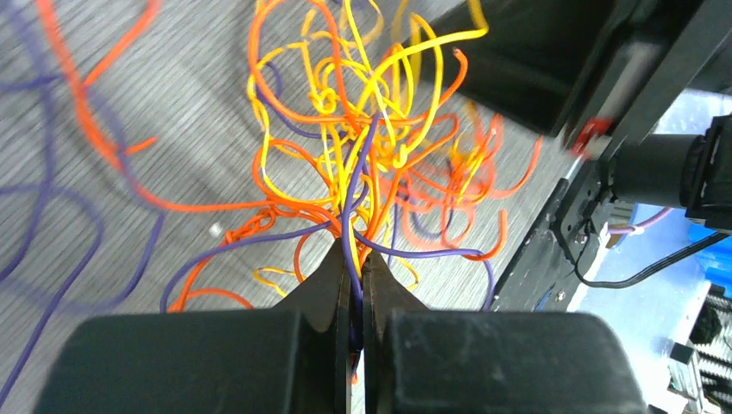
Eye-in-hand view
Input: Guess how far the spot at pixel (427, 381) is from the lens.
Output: Somewhere near 3.1 centimeters.
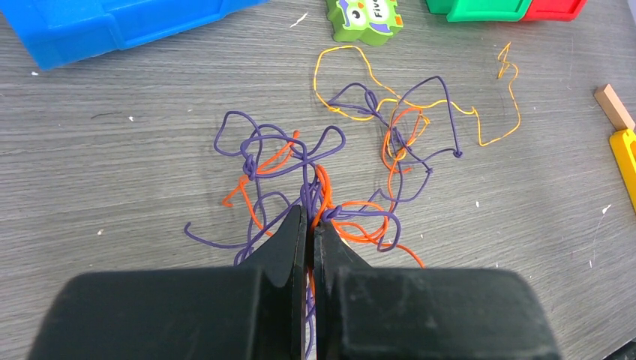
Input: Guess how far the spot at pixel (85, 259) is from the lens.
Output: Somewhere near 18.1 centimeters.
